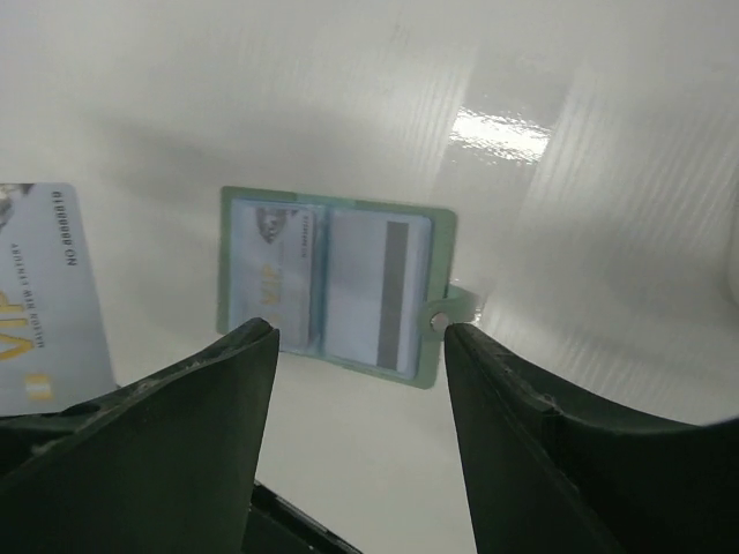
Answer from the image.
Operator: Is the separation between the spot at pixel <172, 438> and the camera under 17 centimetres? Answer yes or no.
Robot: yes
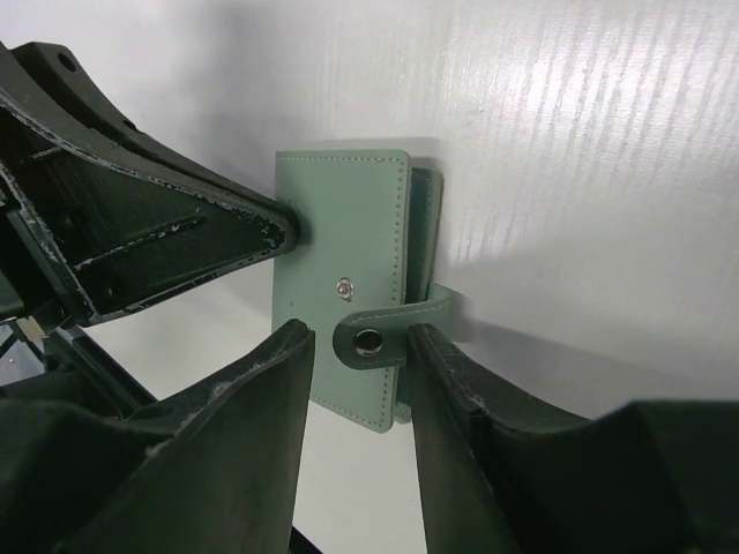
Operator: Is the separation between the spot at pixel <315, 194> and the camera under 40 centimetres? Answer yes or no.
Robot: yes
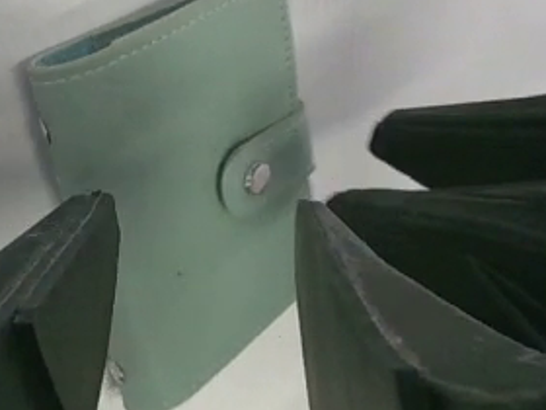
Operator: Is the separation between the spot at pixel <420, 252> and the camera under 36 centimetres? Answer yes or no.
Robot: yes
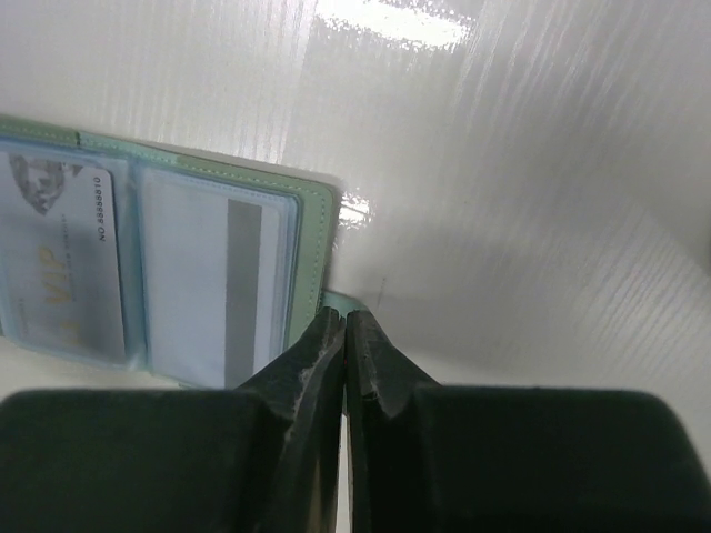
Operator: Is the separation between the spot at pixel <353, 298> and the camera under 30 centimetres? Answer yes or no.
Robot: yes
